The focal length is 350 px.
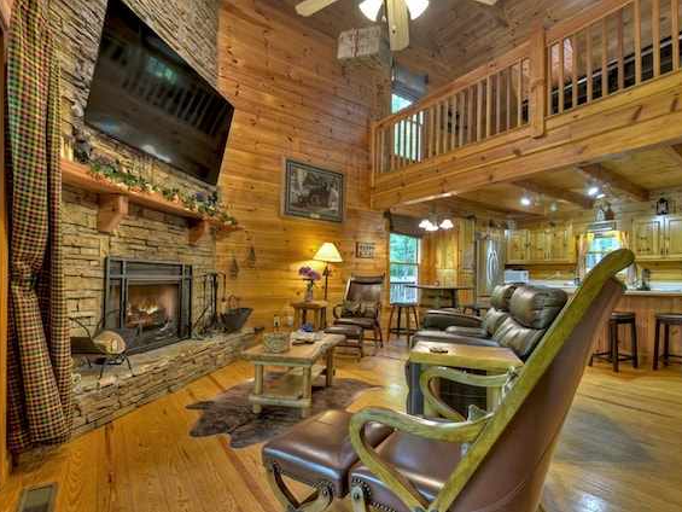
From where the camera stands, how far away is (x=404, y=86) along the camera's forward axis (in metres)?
6.39

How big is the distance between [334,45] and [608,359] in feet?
19.1

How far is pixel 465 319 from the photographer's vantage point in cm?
378

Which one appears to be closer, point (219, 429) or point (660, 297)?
point (219, 429)

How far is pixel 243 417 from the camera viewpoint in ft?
8.14

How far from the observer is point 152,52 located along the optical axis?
10.1 ft

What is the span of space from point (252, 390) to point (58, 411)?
50.1 inches

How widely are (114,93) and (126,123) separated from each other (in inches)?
9.2

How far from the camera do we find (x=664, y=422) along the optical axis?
238 centimetres

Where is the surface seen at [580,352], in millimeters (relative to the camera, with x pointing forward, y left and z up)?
(805, -561, -225)

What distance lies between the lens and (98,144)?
2.81 m

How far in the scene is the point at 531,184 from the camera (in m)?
5.10

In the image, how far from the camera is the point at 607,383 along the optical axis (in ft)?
10.6

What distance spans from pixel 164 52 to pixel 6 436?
3.08 metres

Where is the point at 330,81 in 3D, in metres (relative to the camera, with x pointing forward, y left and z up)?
(5.53, 0.17, 2.75)

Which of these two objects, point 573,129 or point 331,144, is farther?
point 331,144

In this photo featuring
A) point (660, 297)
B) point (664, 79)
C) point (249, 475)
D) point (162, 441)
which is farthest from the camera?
point (660, 297)

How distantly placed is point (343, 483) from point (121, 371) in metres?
2.13

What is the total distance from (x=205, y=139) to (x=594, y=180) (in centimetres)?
502

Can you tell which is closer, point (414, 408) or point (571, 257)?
point (414, 408)

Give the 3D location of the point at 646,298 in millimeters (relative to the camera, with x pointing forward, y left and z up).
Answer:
(4048, -3626, -509)

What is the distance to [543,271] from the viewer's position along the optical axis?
24.8 ft

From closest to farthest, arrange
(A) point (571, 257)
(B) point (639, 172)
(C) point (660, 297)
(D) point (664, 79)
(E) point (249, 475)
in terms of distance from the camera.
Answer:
(E) point (249, 475) < (D) point (664, 79) < (C) point (660, 297) < (B) point (639, 172) < (A) point (571, 257)
